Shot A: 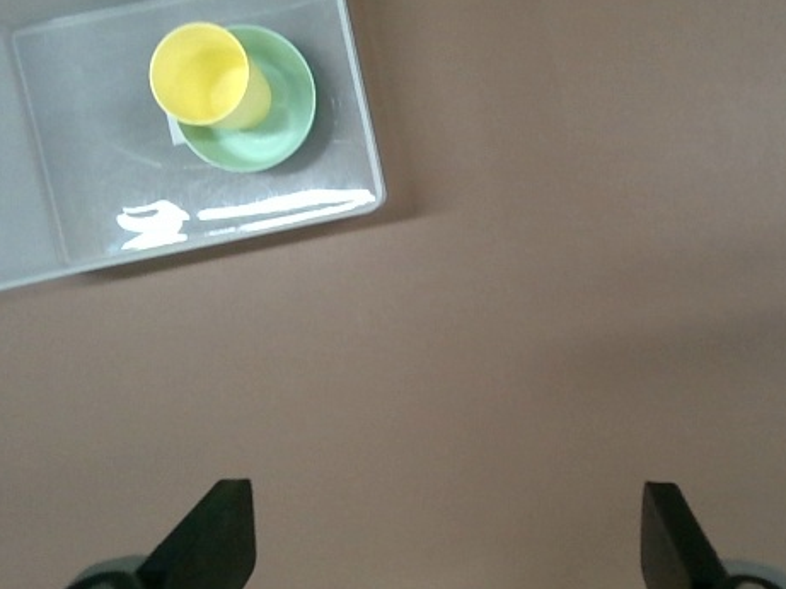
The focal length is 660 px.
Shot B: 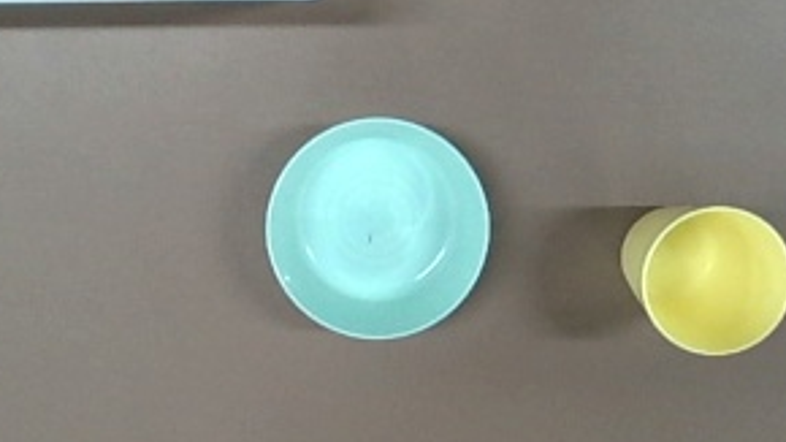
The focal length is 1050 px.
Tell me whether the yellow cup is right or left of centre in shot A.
left

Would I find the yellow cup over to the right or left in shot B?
right

